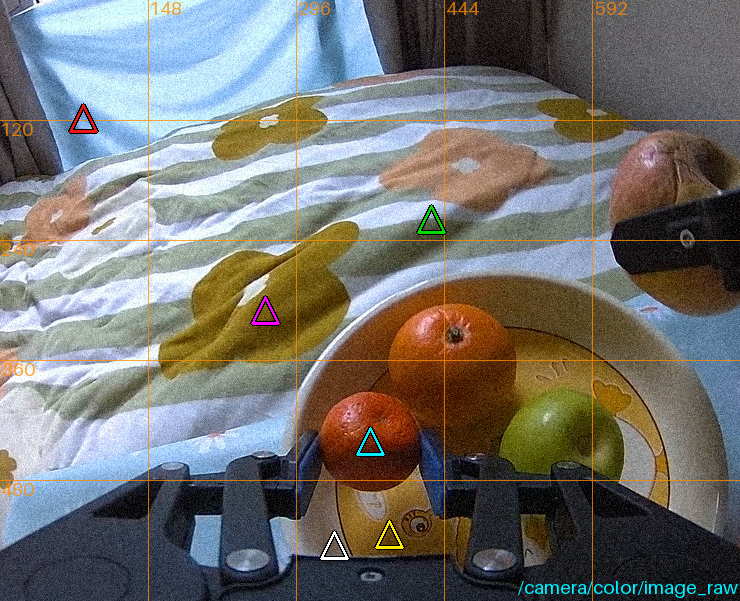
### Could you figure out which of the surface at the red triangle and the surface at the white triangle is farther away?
The surface at the red triangle

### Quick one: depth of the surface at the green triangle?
56.0 cm

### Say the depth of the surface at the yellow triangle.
15.7 cm

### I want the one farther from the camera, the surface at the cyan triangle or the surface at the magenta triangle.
The surface at the magenta triangle

